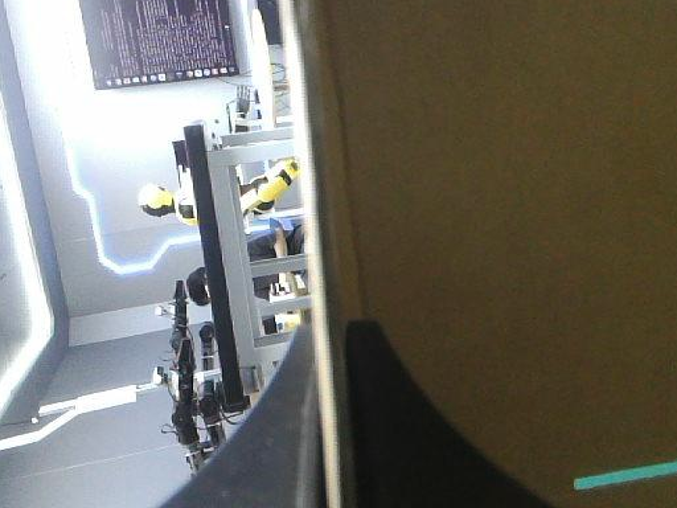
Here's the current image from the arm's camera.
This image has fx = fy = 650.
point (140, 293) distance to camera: 4.88 metres
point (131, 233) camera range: 4.75 metres
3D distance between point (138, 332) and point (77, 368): 0.48 metres
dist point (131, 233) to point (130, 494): 1.91 metres
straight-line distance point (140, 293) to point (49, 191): 0.97 metres
